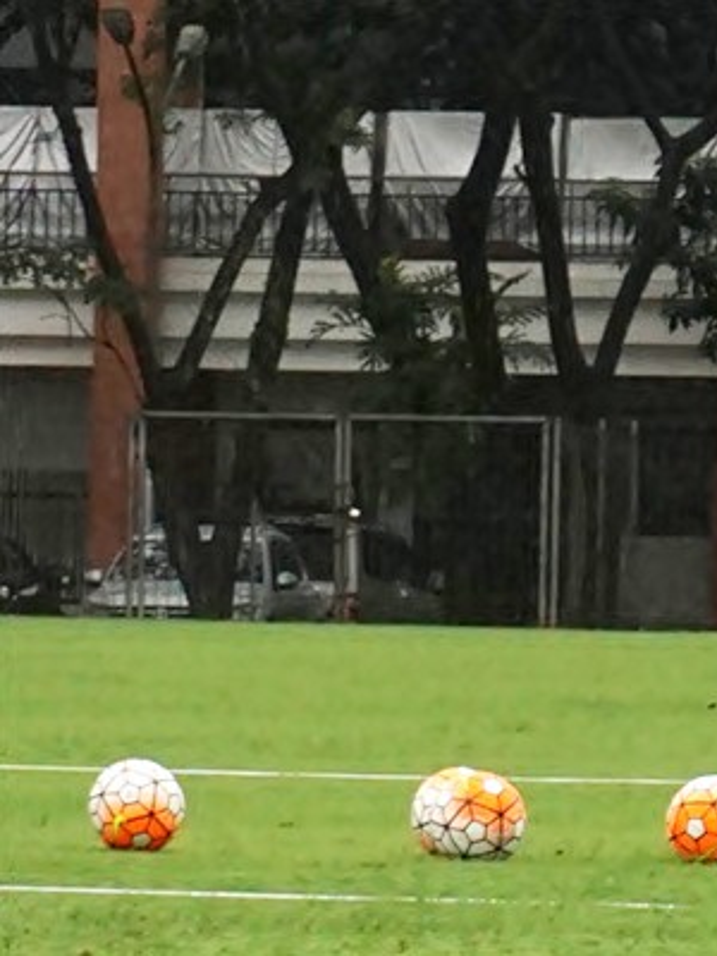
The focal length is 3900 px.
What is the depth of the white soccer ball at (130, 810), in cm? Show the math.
Edges: (86, 804), (186, 804)
Actual size ~ 27.3 cm
Size in pixels = 186 - 86 = 100 px
Distance = focal length * actual size / size in pixels = 3900 * 27.3 / 100 = 1064.7 cm
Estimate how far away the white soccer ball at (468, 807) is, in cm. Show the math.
Edges: (410, 814), (527, 814)
Actual size ~ 32.0 cm
Size in pixels = 527 - 410 = 117 px
Distance = focal length * actual size / size in pixels = 3900 * 32.0 / 117 = 1066.7 cm
